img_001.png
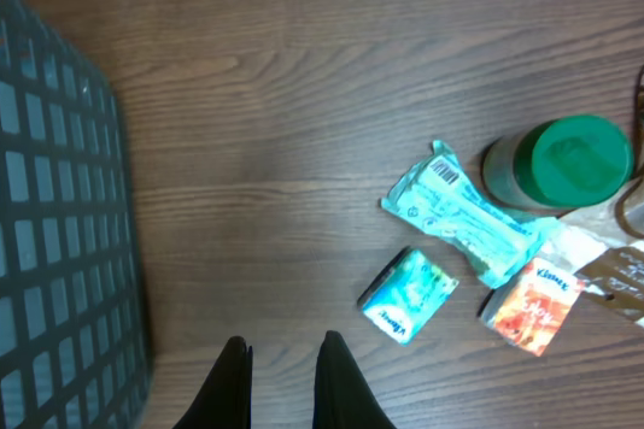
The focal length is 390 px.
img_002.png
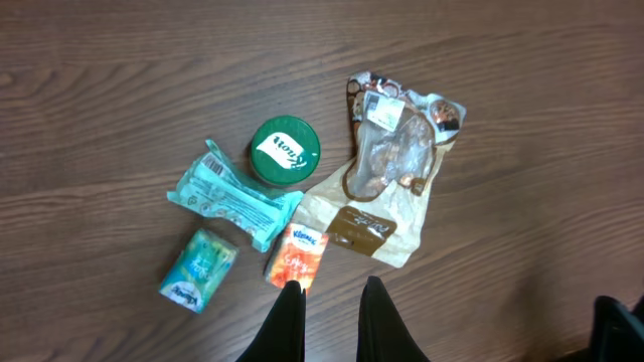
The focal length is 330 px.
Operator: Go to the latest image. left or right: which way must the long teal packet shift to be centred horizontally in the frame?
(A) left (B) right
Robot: (B)
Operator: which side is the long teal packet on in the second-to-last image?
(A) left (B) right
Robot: (B)
